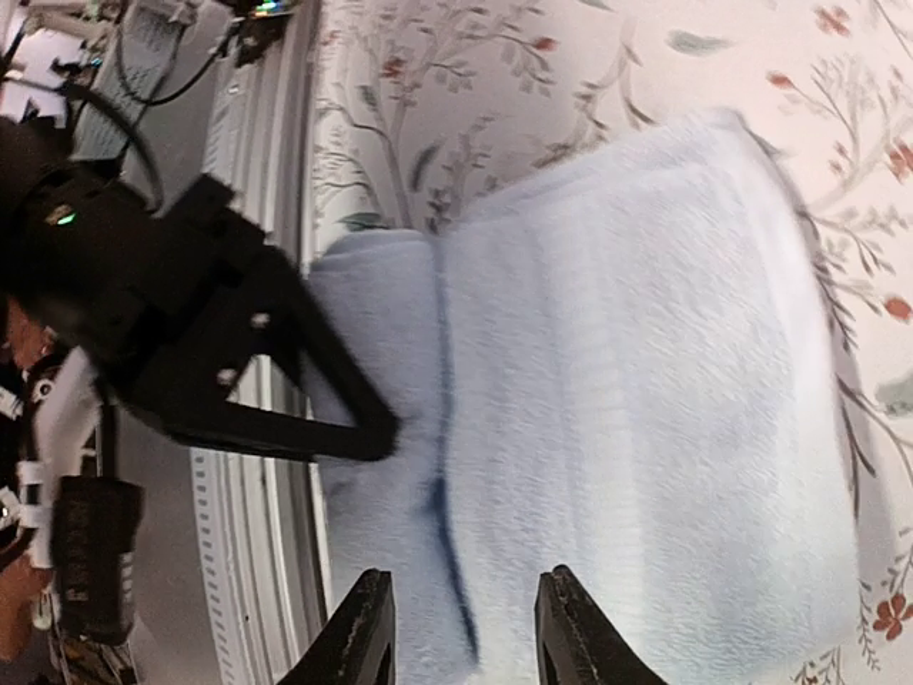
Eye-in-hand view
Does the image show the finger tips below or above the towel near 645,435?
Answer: below
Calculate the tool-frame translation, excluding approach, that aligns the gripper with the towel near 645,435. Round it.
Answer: right by 2in / up by 0in
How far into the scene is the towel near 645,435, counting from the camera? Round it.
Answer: ~5in
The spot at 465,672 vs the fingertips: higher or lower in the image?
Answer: lower
